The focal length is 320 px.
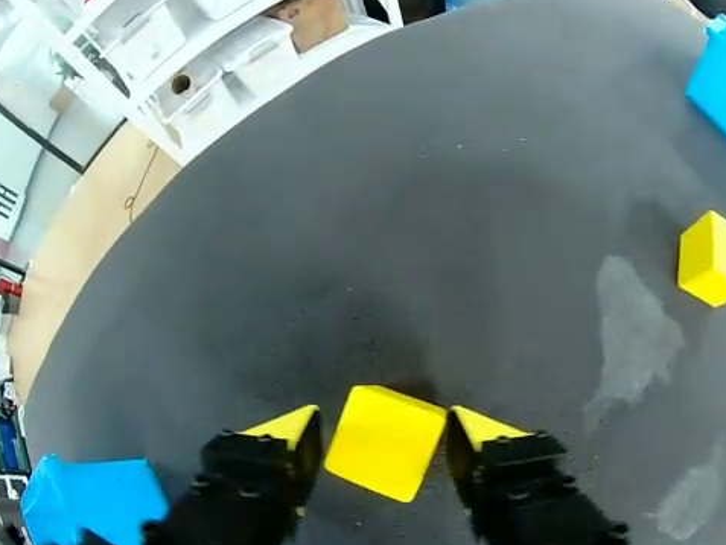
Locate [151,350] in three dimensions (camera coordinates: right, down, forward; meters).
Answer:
(-0.127, 0.044, 0.157)

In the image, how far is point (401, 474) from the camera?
0.08 m

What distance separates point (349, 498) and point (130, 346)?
0.16 metres

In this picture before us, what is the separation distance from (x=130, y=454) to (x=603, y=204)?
0.30 metres

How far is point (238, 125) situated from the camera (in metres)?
0.20

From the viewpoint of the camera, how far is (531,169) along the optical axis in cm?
13.4

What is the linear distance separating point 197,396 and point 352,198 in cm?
12.7

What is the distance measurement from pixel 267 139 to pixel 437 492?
211 millimetres

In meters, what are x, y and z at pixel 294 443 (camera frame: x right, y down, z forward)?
(-0.021, 0.050, 0.084)

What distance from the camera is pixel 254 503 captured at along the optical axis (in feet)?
0.19

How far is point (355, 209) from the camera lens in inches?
5.90

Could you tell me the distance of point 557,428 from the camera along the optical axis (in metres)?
0.10

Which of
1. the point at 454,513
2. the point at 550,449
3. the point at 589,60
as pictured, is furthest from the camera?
the point at 589,60

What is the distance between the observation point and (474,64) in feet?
0.55

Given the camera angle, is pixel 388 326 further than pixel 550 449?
Yes

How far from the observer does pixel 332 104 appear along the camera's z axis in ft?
0.60

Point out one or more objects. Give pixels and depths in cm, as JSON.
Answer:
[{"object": "yellow cube", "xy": [384, 440], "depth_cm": 8.6}]

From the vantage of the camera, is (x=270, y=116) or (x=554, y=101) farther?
(x=270, y=116)
